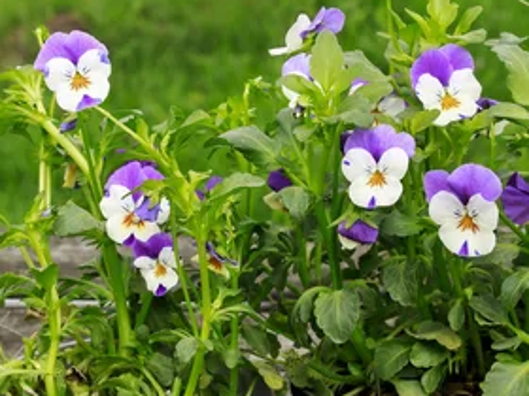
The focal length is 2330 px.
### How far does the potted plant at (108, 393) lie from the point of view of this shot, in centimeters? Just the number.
99.9

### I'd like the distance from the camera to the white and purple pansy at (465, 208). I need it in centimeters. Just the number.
94.0

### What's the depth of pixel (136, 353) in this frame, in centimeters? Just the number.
99.4

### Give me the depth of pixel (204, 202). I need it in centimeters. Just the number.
96.0

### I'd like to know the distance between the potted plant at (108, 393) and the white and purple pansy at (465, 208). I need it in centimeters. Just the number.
17.8

